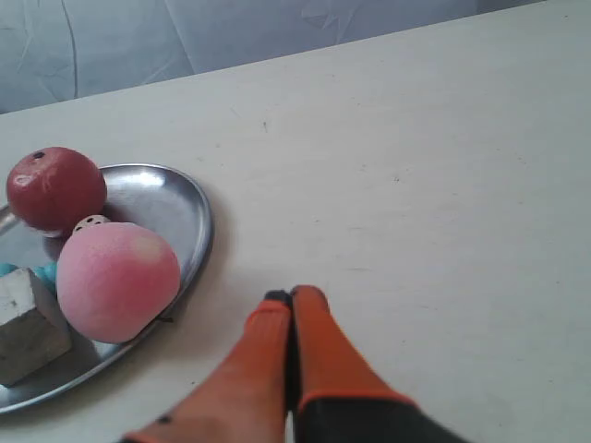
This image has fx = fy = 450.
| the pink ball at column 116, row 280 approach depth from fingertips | 13.5 cm. |
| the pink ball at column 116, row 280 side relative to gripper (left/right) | Left. |
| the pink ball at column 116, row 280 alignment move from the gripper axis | Left 10.2 cm / down 6.4 cm. |
